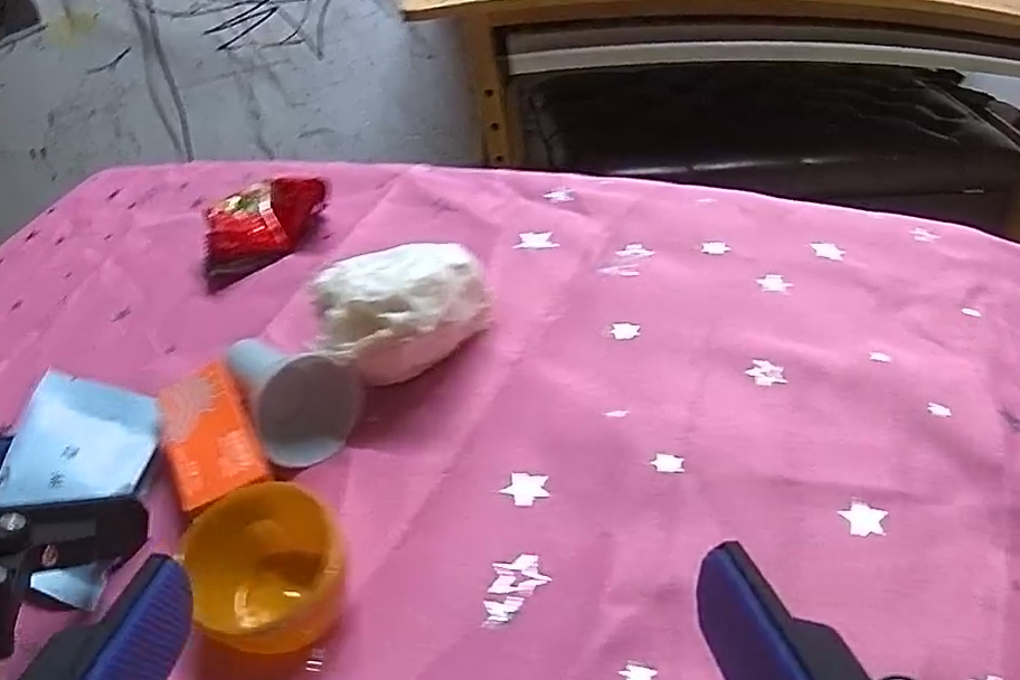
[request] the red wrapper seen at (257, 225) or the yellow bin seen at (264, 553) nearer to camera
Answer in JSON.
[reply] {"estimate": "yellow bin"}
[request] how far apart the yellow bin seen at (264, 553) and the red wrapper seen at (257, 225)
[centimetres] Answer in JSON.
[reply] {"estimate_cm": 16.6}
